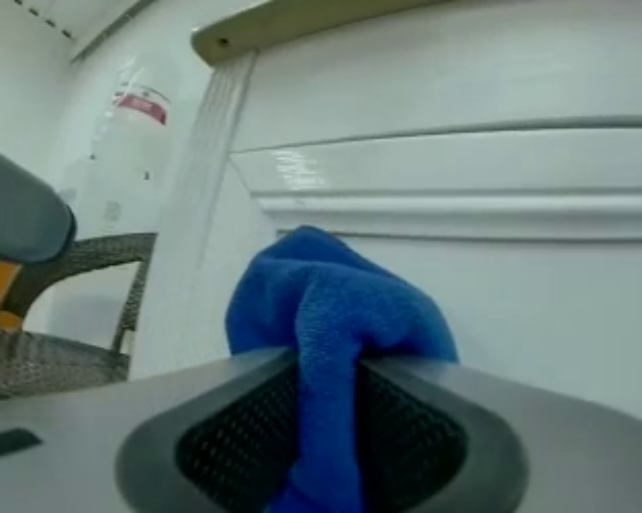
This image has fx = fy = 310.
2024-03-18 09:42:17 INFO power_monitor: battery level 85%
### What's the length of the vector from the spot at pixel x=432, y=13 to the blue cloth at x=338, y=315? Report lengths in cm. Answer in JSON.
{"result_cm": 17.7}

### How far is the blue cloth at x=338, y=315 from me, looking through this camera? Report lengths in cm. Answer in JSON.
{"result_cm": 10.4}

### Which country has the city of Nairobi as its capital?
Kenya

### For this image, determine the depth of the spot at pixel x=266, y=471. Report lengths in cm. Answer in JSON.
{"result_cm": 9.3}

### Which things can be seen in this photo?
A gripper, a blue cloth, a white panel, part of a woven chair and a whitish container with a red band are in view.

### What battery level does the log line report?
85%

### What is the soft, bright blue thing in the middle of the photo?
A cloth

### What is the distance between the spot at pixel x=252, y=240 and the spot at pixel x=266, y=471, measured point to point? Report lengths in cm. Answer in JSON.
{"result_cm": 11.2}

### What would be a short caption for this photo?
Gripper holding a cloth by a white panel

